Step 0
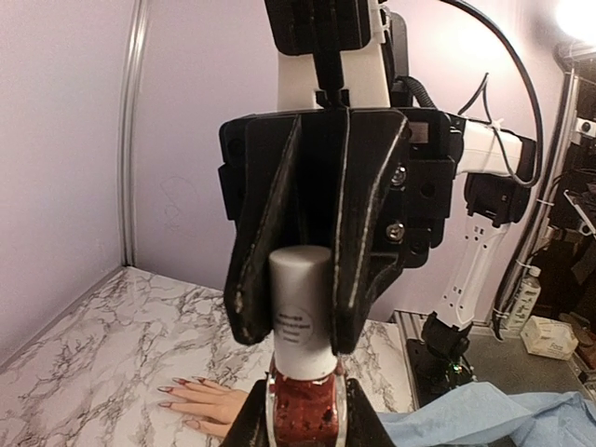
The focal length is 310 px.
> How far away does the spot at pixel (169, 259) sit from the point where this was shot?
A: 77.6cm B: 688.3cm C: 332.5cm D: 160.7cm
A
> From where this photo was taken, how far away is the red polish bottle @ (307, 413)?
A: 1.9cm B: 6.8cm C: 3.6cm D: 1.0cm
B
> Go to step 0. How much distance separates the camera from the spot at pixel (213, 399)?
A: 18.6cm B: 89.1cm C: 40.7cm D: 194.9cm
C
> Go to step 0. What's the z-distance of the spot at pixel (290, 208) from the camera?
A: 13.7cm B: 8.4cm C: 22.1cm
B
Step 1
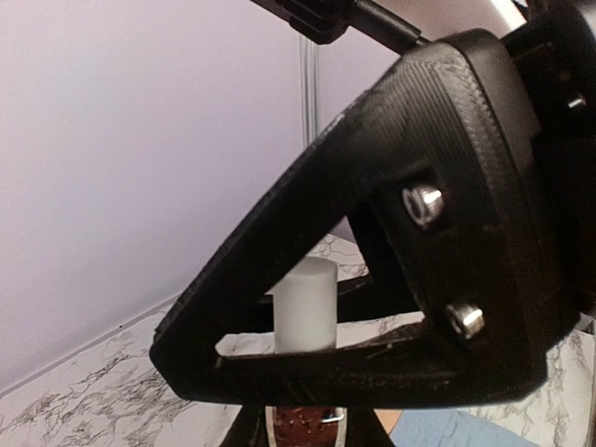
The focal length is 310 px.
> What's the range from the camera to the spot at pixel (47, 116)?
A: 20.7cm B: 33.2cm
B
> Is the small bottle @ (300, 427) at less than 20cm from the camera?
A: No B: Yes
B
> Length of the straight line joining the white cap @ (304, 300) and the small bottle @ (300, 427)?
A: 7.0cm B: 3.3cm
B
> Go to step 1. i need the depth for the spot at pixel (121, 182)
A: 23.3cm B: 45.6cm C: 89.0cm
B
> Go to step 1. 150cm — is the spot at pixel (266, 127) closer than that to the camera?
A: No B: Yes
B
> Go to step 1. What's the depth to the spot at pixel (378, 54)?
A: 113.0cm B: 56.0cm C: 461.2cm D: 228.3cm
B
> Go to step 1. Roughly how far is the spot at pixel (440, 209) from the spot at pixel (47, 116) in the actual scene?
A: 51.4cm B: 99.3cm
A
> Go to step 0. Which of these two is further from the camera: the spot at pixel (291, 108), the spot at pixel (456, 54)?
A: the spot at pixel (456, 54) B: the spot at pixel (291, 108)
A
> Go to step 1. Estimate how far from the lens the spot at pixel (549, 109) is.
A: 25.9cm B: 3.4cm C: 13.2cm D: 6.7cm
B
